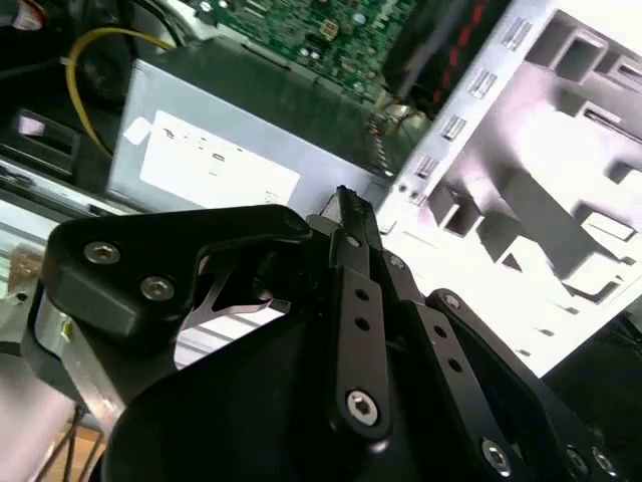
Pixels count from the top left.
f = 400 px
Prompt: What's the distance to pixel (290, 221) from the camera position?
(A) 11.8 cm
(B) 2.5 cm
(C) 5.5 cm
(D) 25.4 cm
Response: A

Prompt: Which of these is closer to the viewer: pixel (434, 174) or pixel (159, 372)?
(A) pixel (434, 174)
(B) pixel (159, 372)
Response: B

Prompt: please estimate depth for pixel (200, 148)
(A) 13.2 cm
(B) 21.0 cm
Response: B

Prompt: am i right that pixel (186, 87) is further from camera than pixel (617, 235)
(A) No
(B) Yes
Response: A

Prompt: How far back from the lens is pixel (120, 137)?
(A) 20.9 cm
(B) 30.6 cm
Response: A

